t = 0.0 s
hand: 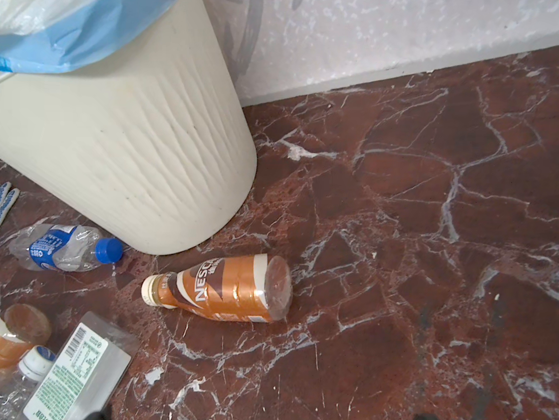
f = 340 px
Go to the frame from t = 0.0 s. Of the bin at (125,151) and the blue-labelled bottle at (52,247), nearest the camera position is the bin.
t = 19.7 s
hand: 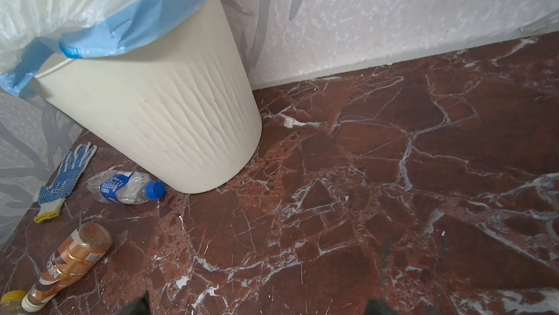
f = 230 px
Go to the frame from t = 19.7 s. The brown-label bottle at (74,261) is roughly 5.4 cm across.
